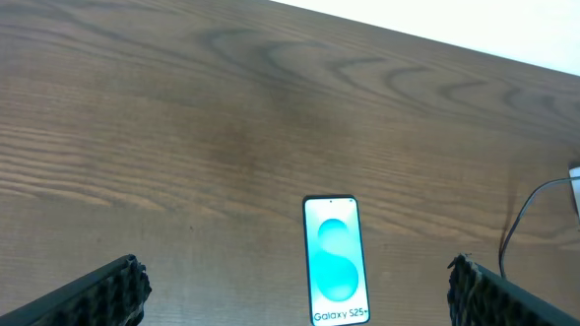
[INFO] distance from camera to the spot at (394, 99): 510 mm
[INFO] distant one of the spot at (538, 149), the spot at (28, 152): The spot at (538, 149)
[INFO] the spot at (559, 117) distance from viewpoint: 580 mm
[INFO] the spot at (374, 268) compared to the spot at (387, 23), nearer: The spot at (374, 268)
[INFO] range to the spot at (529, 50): 574 mm
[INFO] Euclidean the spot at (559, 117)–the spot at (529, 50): 139 mm
